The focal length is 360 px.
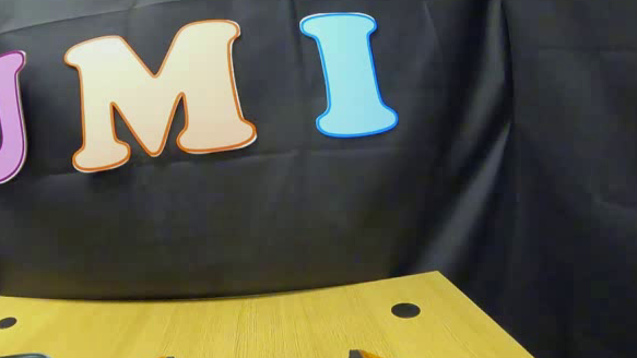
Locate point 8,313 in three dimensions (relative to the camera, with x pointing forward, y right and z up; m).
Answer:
(0.494, -0.694, -0.336)

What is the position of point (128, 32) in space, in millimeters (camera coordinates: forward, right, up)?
(573, -365, 354)

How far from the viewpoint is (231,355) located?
0.479m

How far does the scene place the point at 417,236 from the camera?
0.751 metres

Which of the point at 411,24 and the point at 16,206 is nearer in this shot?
the point at 16,206

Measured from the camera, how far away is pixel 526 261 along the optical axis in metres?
0.743

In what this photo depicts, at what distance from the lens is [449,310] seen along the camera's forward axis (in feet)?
1.943

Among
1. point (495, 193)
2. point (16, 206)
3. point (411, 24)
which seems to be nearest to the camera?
point (16, 206)

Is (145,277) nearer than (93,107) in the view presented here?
No

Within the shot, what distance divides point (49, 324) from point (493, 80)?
1.169 metres

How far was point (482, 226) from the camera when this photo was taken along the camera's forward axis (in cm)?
78.0

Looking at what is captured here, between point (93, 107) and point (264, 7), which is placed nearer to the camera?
point (93, 107)

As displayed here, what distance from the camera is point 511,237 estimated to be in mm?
783

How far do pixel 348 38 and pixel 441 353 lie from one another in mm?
679

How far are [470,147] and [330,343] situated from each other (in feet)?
1.819

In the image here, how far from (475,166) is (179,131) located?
0.652 metres

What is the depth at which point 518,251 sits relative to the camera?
0.764 meters

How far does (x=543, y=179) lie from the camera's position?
698 millimetres

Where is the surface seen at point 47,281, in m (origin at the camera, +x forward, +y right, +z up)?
(0.567, -0.595, -0.249)

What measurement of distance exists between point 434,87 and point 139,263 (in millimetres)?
752

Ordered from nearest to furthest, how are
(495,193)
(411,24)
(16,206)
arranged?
(16,206) → (411,24) → (495,193)

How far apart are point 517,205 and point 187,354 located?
81.2 cm

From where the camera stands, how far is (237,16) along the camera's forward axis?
0.627 m
